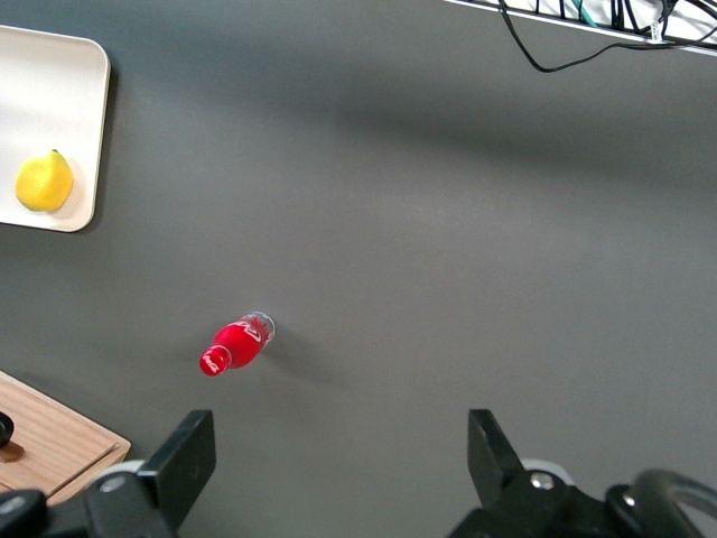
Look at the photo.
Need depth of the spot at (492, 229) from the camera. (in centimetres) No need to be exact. 64 centimetres
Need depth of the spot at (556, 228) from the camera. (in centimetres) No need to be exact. 64 centimetres
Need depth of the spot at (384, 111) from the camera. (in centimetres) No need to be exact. 62 centimetres
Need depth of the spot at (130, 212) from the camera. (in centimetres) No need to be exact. 65 centimetres
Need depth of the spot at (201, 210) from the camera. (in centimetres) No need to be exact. 64 centimetres
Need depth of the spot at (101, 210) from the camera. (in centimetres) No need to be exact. 65 centimetres
